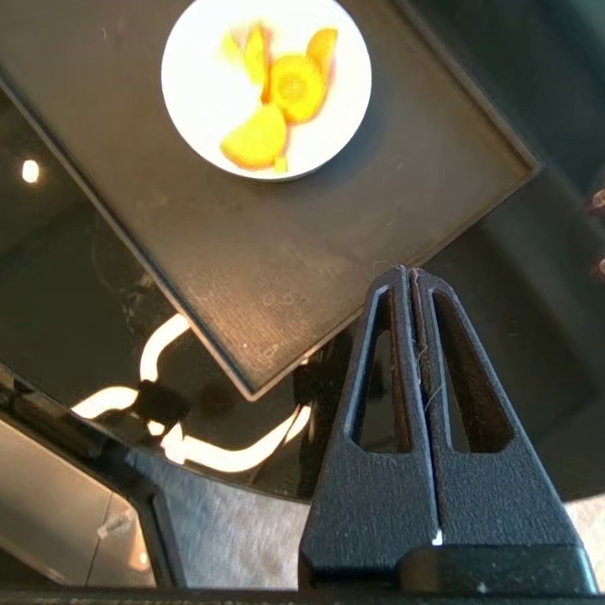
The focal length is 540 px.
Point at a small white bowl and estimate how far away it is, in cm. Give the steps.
Location: (209, 95)
Endpoints: (163, 90), (370, 90)
Span in the image = 370 − 163 = 207 px
Actual span ≈ 12.4 cm
Distance from the camera = focal length × actual span / span in the image = 540 × 12.4 / 207 = 32.3 cm
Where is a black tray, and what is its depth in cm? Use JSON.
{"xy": [265, 253], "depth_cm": 36.0}
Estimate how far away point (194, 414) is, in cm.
35.6
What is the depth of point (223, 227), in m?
0.360
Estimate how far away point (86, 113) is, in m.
0.360
